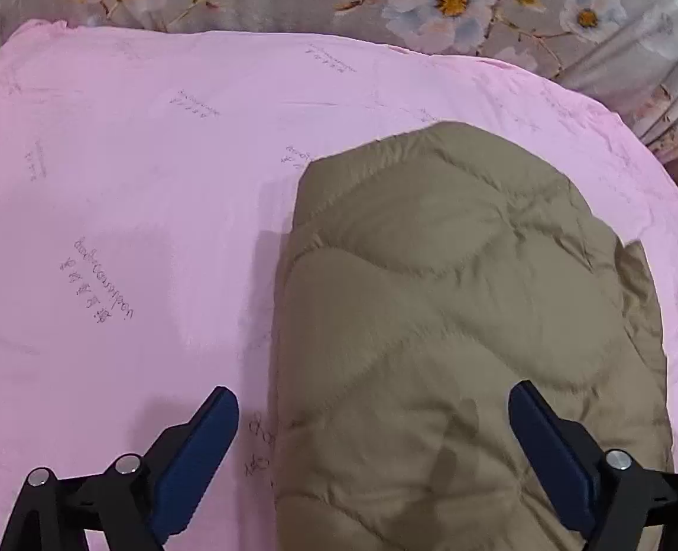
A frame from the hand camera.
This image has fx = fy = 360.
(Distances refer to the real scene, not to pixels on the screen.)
| the spot at (341, 334) → the spot at (383, 511) length | 8.1 cm |
| the spot at (483, 164) depth from viewpoint | 21.3 cm |
| the spot at (317, 198) camera range | 23.2 cm |
| distant one of the spot at (341, 334), the spot at (403, 2) | the spot at (403, 2) |
| depth to the spot at (584, 47) | 56.1 cm |
| farther from viewpoint the spot at (435, 100) vs the spot at (383, 511) | the spot at (435, 100) |
